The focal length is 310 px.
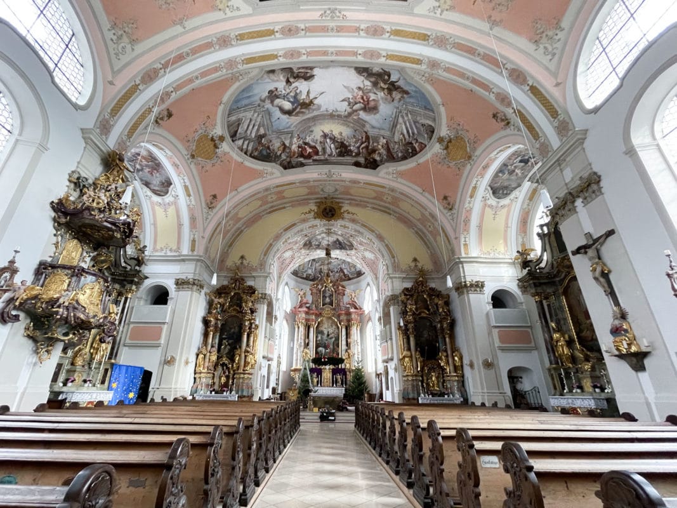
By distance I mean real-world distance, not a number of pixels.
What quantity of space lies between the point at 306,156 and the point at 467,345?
386 inches

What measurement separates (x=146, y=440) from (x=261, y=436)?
92.8 inches

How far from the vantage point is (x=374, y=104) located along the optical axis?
34.9ft

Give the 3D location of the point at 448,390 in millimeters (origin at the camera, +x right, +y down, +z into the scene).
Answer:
(4310, 5314, 12133)

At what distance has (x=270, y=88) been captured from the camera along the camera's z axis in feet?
32.6

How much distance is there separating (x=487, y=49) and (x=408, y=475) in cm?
886

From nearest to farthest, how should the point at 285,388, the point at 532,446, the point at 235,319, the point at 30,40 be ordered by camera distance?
1. the point at 532,446
2. the point at 30,40
3. the point at 235,319
4. the point at 285,388

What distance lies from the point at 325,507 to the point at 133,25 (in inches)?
376

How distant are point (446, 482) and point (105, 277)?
678 cm

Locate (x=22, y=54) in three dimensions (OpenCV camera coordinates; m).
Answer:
(-5.08, -3.21, 5.00)

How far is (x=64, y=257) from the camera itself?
5.60 m

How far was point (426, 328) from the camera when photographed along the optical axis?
13586 mm

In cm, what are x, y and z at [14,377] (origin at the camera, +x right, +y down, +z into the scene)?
(-505, 193, 485)

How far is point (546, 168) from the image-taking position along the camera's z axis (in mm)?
7266

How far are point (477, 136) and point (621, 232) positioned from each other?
238 inches

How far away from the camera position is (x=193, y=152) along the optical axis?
11.1 m

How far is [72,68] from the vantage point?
6.22 meters

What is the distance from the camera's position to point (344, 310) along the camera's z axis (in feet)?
84.2

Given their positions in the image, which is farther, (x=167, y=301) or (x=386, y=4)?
(x=167, y=301)

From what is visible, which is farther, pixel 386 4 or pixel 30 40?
pixel 386 4

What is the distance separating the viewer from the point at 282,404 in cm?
809

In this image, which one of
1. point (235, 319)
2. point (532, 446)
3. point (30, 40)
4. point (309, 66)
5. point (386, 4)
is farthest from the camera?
point (235, 319)
